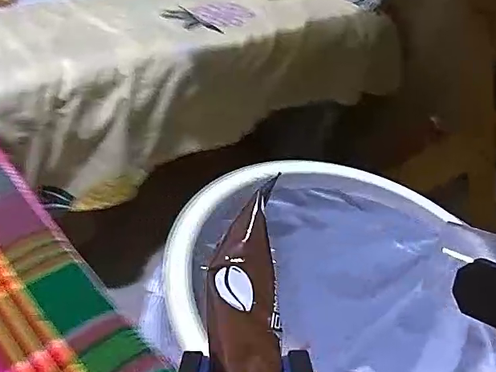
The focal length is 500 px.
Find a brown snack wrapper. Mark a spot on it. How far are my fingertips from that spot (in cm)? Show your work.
Where the fingertips would meet: pixel (248, 367), depth: about 13.1 cm
Brown snack wrapper: pixel (243, 325), depth: about 12.0 cm
Ahead = object depth - fingertip depth = 12.0 - 13.1 = -1.1 cm
Right of the fingertips: about -0.1 cm
Down from the fingertips: about -1.3 cm
Distance = sqrt(ahead^2 + right^2 + down^2) = sqrt((-1.1)^2 + (-0.1)^2 + (-1.3)^2) = 1.7 cm
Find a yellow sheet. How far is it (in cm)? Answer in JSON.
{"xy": [100, 89], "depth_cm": 58.8}
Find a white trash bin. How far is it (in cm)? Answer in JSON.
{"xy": [172, 321], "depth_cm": 23.6}
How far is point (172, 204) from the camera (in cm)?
102.0
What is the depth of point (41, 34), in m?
0.608
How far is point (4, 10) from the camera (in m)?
0.652
